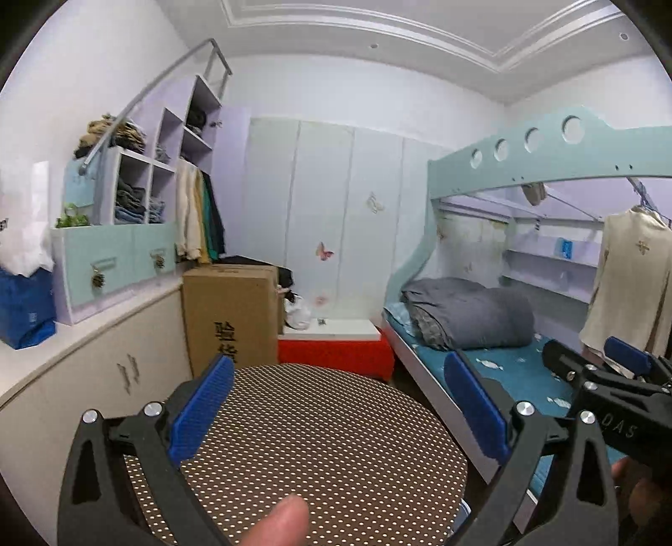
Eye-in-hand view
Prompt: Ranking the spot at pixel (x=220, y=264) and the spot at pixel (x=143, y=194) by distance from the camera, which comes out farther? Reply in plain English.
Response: Between the spot at pixel (x=143, y=194) and the spot at pixel (x=220, y=264), the one that lies farther from the camera is the spot at pixel (x=220, y=264).

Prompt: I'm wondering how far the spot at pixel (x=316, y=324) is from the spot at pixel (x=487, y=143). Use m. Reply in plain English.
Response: The estimated distance from the spot at pixel (x=316, y=324) to the spot at pixel (x=487, y=143) is 1.59 m.

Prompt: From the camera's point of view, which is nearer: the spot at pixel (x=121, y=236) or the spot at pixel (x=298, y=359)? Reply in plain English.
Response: Comparing the spot at pixel (x=121, y=236) with the spot at pixel (x=298, y=359), the nearer to the camera is the spot at pixel (x=121, y=236).

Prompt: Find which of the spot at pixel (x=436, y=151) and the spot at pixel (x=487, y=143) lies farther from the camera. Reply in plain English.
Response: From the camera's viewpoint, the farther of the spot at pixel (x=436, y=151) and the spot at pixel (x=487, y=143) is the spot at pixel (x=436, y=151).

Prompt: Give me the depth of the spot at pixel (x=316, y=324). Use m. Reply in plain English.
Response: The camera's distance to the spot at pixel (x=316, y=324) comes out to 1.80 m.

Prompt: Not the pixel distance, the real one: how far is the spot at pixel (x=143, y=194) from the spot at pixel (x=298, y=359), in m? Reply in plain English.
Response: The distance from the spot at pixel (x=143, y=194) to the spot at pixel (x=298, y=359) is 1.30 m.

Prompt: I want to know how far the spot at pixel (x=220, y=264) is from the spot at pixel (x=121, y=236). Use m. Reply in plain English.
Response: As the crow flies, the spot at pixel (x=220, y=264) to the spot at pixel (x=121, y=236) is 0.70 m.

